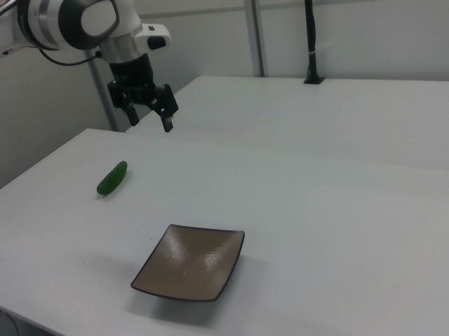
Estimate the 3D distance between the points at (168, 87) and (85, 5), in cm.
22.5
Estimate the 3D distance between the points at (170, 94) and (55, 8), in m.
0.261
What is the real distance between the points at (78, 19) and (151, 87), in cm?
21.6
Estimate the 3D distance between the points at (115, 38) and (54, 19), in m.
0.121
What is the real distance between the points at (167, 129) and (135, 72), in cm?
13.8
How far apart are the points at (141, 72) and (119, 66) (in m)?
0.041
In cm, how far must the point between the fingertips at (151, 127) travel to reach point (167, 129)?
5.1
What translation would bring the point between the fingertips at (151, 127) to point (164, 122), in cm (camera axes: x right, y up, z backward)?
3.3, 0.6, 4.6
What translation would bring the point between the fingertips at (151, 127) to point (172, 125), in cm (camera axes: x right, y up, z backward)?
4.7, 0.0, 3.2
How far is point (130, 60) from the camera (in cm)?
78.5
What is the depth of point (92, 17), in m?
0.658
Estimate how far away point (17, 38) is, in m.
0.694
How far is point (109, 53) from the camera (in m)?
0.762
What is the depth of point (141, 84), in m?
0.810
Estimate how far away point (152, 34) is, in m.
0.767
